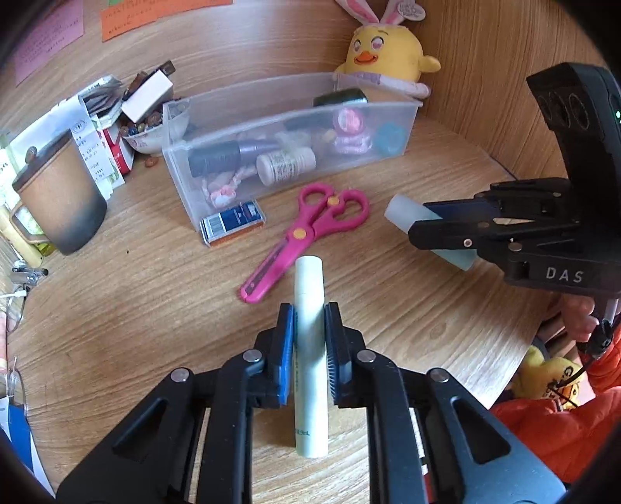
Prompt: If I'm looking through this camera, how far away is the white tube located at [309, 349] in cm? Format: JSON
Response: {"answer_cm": 10.6}

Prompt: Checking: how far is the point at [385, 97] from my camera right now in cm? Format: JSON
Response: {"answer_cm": 24.3}

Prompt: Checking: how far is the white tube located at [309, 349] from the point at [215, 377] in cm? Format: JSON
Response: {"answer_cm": 4.8}

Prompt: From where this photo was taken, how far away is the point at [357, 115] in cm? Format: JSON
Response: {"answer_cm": 18.5}

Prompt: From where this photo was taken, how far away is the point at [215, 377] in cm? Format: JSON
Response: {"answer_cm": 7.3}

